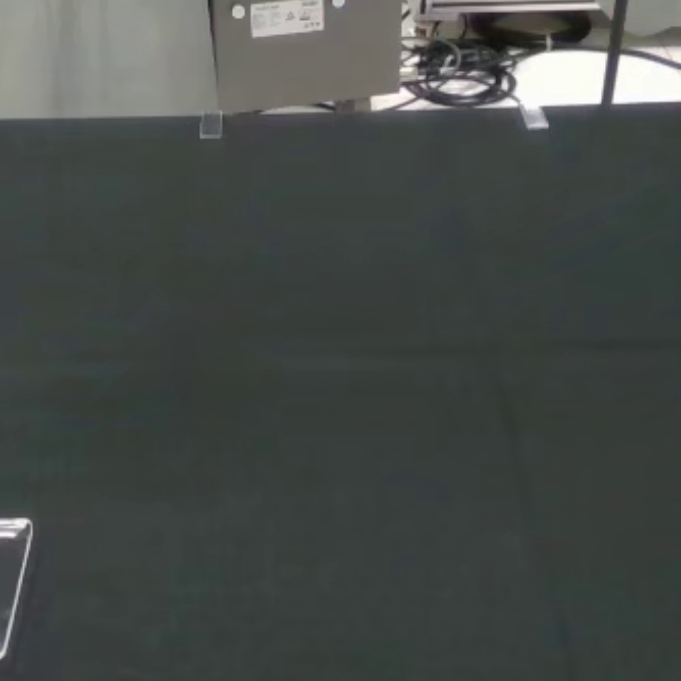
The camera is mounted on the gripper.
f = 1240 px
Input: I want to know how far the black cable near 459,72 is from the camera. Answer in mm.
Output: Around 2432 mm.
